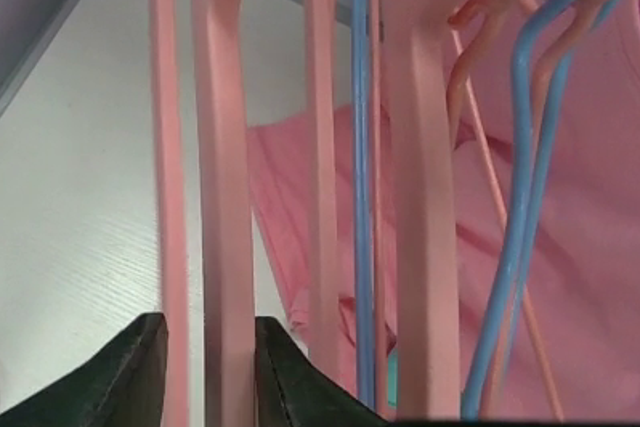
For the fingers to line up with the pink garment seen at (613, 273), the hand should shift 0.198 m right.
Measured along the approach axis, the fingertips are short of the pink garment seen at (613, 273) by 0.110 m.
